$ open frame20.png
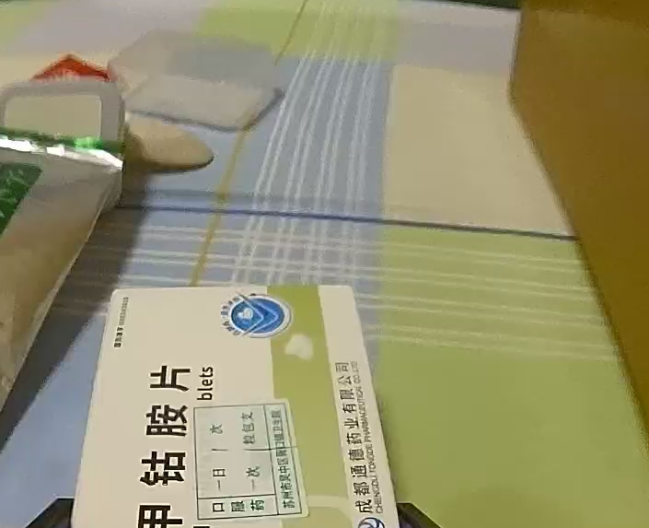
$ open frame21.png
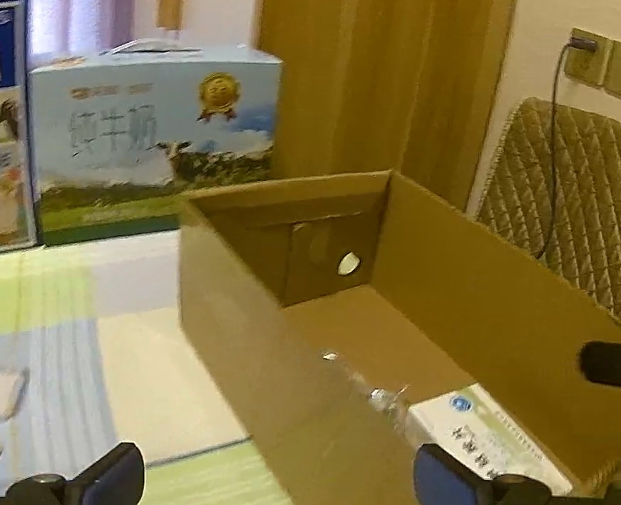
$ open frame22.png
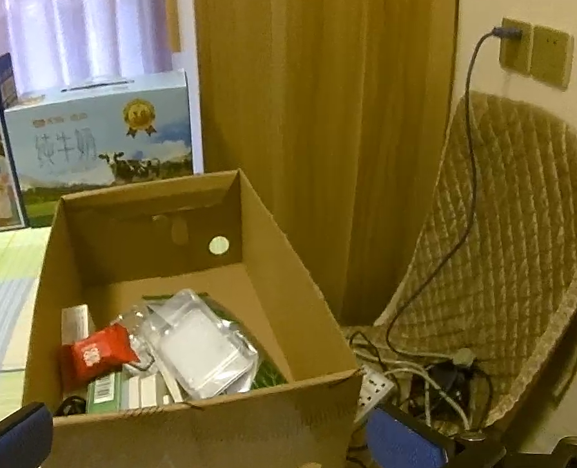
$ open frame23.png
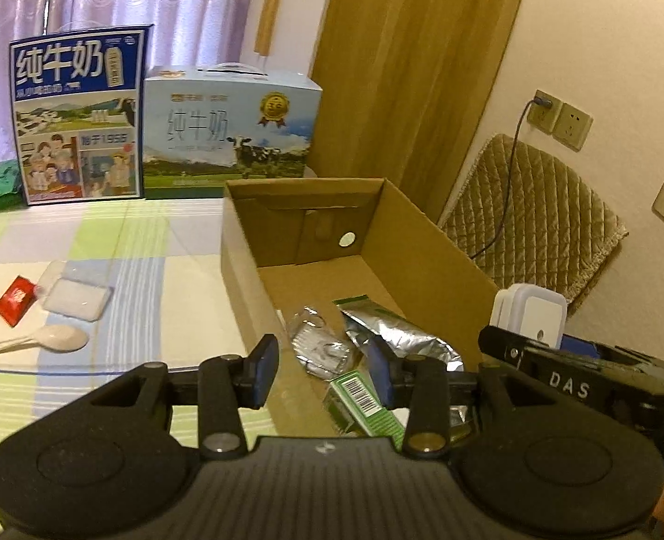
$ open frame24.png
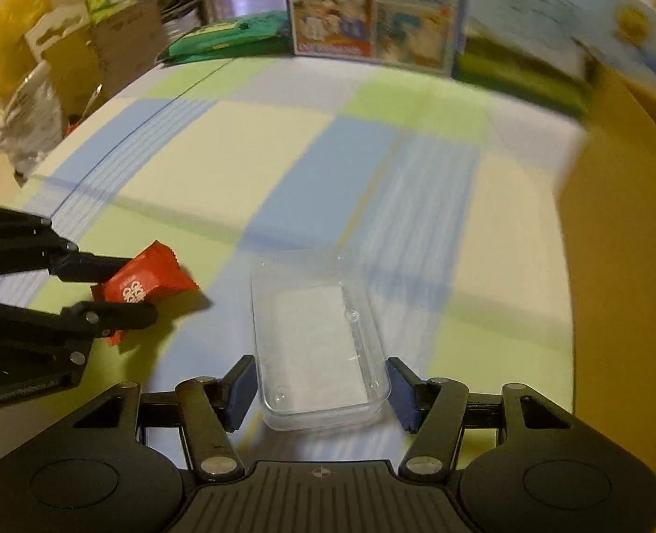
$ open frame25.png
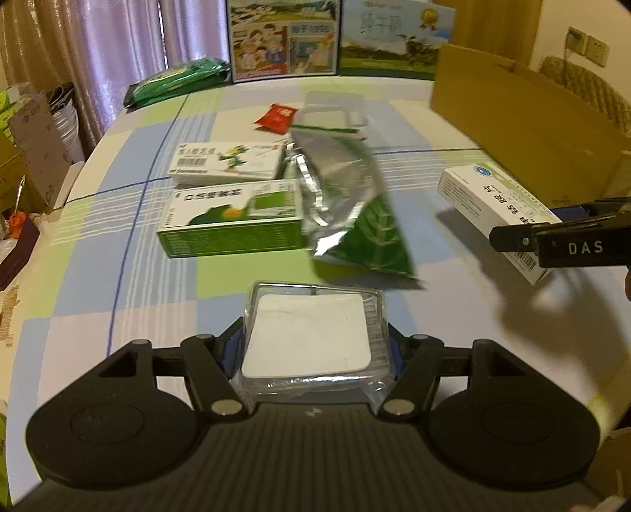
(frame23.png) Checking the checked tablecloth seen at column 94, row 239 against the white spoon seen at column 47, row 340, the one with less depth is the white spoon.
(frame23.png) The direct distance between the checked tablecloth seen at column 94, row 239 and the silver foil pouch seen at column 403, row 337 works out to 42.5 cm.
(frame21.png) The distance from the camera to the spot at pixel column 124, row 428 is 35.0 cm.
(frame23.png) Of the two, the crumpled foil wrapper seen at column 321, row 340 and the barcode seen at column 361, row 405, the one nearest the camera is the barcode.
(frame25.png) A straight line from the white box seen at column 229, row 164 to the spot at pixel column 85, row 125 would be 147.4 cm long.
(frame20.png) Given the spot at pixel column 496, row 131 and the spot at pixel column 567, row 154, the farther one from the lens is the spot at pixel column 496, row 131.
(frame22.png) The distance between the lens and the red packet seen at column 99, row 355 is 35.7 cm.
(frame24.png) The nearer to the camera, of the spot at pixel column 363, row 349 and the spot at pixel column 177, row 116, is the spot at pixel column 363, row 349.
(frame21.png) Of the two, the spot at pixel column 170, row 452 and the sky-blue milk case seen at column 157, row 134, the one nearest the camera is the spot at pixel column 170, row 452.
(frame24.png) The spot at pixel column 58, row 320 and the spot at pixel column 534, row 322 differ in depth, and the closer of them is the spot at pixel column 58, row 320.
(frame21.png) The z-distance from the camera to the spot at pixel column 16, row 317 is 43.4 cm.
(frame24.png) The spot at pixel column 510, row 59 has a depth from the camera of 32.5 cm.
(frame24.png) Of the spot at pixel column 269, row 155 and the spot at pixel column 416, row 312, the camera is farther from the spot at pixel column 269, row 155.
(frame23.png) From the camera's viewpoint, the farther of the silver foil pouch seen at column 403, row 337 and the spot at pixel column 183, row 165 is the spot at pixel column 183, row 165.
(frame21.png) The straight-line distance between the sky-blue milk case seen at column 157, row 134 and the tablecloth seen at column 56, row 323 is 22.7 cm.
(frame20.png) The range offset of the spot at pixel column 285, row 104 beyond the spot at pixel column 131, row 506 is 27.1 cm.
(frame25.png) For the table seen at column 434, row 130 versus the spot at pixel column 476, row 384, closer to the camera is the spot at pixel column 476, row 384.
